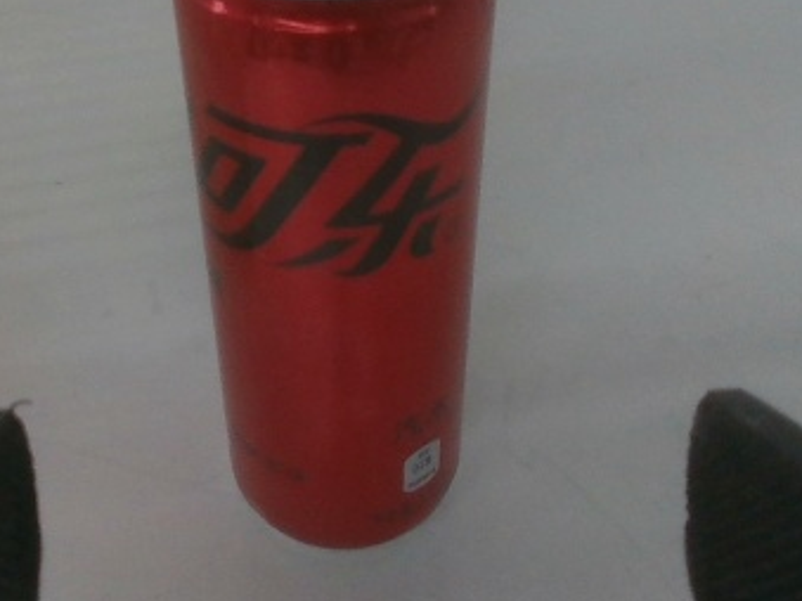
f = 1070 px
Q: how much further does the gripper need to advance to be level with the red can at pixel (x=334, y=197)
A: Approximately 74 mm.
